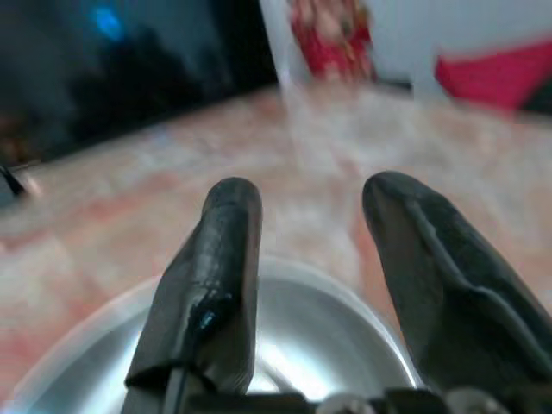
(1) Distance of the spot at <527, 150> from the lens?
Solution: About 30.9 cm
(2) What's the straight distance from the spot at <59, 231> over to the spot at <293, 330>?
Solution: About 36.6 cm
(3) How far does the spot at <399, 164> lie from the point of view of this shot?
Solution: About 34.3 cm
